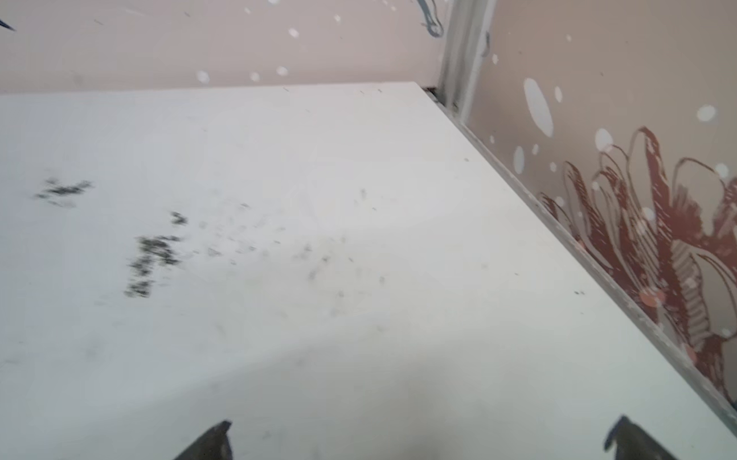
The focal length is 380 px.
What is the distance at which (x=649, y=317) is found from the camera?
0.976 ft

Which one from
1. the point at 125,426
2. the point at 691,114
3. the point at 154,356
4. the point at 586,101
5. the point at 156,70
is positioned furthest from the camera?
the point at 156,70

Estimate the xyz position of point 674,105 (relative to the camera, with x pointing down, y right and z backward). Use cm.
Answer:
(-8.4, 22.0, -24.5)

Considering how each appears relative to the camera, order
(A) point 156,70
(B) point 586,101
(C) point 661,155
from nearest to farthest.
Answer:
1. (C) point 661,155
2. (B) point 586,101
3. (A) point 156,70

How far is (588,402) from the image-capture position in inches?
7.95

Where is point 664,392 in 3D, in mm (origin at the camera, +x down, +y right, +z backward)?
(92, 178, -207)

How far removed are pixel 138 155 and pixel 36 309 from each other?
0.136m

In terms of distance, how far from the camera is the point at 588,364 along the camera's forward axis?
21.8 cm

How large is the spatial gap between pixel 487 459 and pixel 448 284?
0.103m

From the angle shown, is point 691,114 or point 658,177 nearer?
point 691,114

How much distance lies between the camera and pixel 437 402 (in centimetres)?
20.1

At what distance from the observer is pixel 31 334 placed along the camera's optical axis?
0.718ft

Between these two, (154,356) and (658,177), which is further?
(658,177)

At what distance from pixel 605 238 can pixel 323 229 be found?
0.251 meters

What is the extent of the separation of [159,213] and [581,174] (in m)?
0.347

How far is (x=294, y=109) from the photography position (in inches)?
15.93

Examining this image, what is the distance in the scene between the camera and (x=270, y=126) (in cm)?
37.7

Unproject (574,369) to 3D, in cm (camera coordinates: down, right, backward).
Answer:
(7.9, 12.4, -21.6)

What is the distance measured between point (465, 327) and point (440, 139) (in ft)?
0.695

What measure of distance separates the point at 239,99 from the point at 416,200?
0.213 m

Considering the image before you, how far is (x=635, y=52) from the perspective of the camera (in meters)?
0.265

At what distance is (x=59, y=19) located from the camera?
14.58 inches

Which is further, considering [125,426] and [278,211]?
[278,211]
